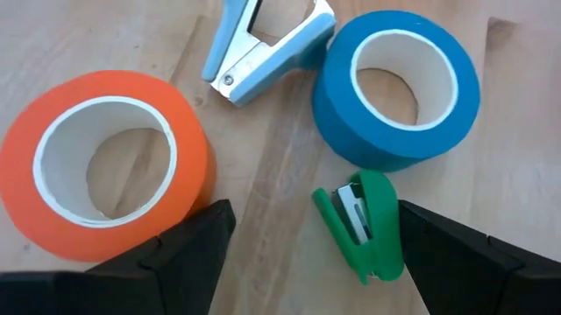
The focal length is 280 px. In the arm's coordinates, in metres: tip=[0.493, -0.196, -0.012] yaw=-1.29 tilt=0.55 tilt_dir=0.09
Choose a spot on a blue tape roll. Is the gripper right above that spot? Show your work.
Blue tape roll: at (390, 40)
Spot straight below the gripper: (308, 209)
Offset right in the picture: about 0.029 m
Offset up in the picture: about 0.064 m
Picture right, in the arm's axes = (cos(yaw), sin(yaw)) = (cos(-1.29), sin(-1.29)) = (0.277, -0.961)
Picture up, in the arm's axes = (-sin(yaw), cos(yaw)) = (0.961, 0.277)
Move = offset right * picture right + offset up * picture up = 0.029 * (0.277, -0.961) + 0.064 * (0.961, 0.277) = (0.070, -0.010) m
New position = tip + move = (0.493, -0.196) + (0.070, -0.010) = (0.563, -0.206) m
Distance to move = sqrt(0.070^2 + (-0.010)^2) = 0.071 m
Lined up (within 0.02 m)? 0.071 >= 0.02, so no
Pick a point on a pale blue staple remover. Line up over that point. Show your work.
Pale blue staple remover: at (248, 64)
Spot straight below the gripper: (308, 209)
Offset right in the picture: about -0.024 m
Offset up in the picture: about 0.051 m
Picture right, in the arm's axes = (cos(yaw), sin(yaw)) = (cos(-1.29), sin(-1.29)) = (0.277, -0.961)
Picture up, in the arm's axes = (-sin(yaw), cos(yaw)) = (0.961, 0.277)
Move = offset right * picture right + offset up * picture up = -0.024 * (0.277, -0.961) + 0.051 * (0.961, 0.277) = (0.042, 0.037) m
New position = tip + move = (0.493, -0.196) + (0.042, 0.037) = (0.535, -0.159) m
Distance to move = sqrt(0.042^2 + 0.037^2) = 0.056 m
Already lined up (within 0.02 m)? 0.056 >= 0.02, so no
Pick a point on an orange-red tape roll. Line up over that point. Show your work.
Orange-red tape roll: at (110, 101)
Spot straight below the gripper: (308, 209)
Offset right in the picture: about -0.066 m
Offset up in the picture: about 0.032 m
Picture right, in the arm's axes = (cos(yaw), sin(yaw)) = (cos(-1.29), sin(-1.29)) = (0.277, -0.961)
Picture up, in the arm's axes = (-sin(yaw), cos(yaw)) = (0.961, 0.277)
Move = offset right * picture right + offset up * picture up = -0.066 * (0.277, -0.961) + 0.032 * (0.961, 0.277) = (0.012, 0.072) m
New position = tip + move = (0.493, -0.196) + (0.012, 0.072) = (0.505, -0.124) m
Distance to move = sqrt(0.012^2 + 0.072^2) = 0.073 m
Already lined up (within 0.02 m)? 0.073 >= 0.02, so no
